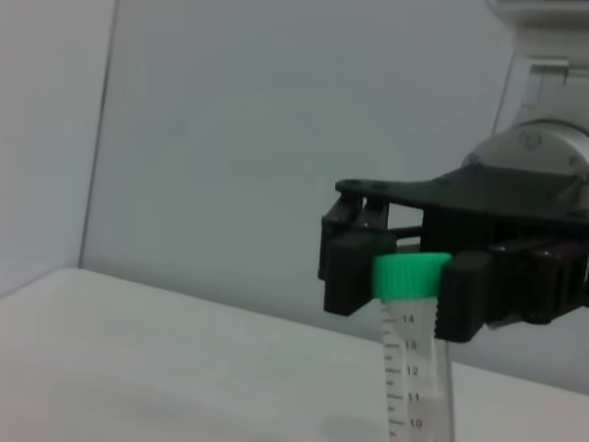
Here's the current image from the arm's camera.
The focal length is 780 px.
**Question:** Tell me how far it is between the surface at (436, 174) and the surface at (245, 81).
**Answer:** Estimated: 8.1 inches.

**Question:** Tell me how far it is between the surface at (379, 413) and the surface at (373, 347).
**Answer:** Estimated: 5.8 inches.

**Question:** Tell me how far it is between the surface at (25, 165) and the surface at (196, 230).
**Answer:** Estimated: 7.9 inches.

